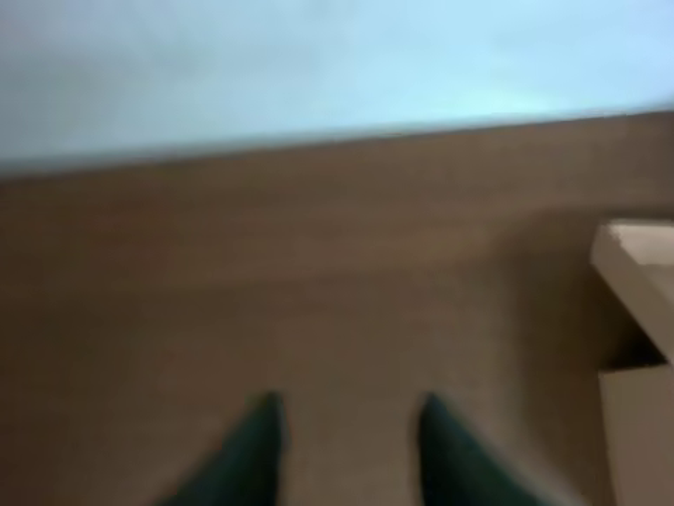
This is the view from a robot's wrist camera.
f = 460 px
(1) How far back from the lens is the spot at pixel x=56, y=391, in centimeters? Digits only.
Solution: 40.4
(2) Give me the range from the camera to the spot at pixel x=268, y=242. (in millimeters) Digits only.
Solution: 443
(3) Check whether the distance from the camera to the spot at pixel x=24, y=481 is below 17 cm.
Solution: No
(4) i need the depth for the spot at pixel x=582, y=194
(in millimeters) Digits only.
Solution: 454
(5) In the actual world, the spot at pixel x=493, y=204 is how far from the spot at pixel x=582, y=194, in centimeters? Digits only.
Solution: 9.4
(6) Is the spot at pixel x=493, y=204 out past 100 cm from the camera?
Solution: No
